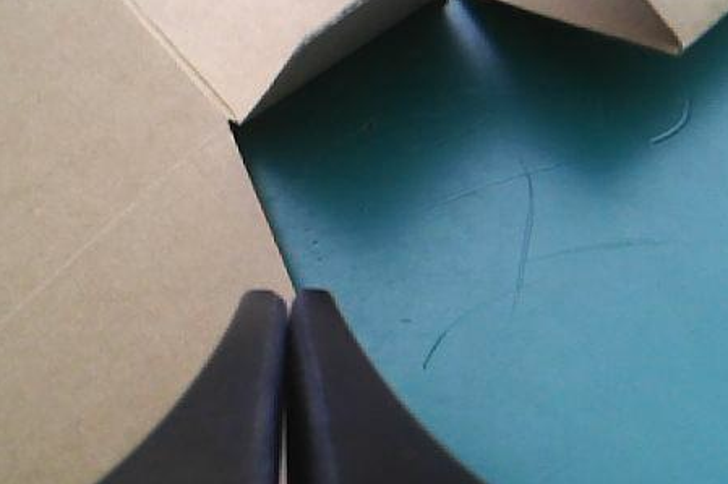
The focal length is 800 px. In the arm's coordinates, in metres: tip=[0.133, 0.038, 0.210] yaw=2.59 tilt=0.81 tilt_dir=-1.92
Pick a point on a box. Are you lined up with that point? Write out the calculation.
Box: at (4, 109)
Where the gripper would land, going straight down: (367, 427)
Gap right in the picture ≈ -0.132 m
Gap up in the picture ≈ 0.111 m
Picture right, in the arm's axes = (cos(yaw), sin(yaw)) = (cos(2.59), sin(2.59)) = (-0.852, 0.524)
Picture up, in the arm's axes = (-sin(yaw), cos(yaw)) = (-0.524, -0.852)
Move = gap right * picture right + gap up * picture up = -0.132 * (-0.852, 0.524) + 0.111 * (-0.524, -0.852) = (0.054, -0.164) m
Goal = tip + move = (0.133, 0.038) + (0.054, -0.164) = (0.187, -0.126) m
Length of the move = sqrt(0.054^2 + (-0.164)^2) = 0.173 m
Lined up (within 0.02 m)? 0.173 >= 0.02, so no
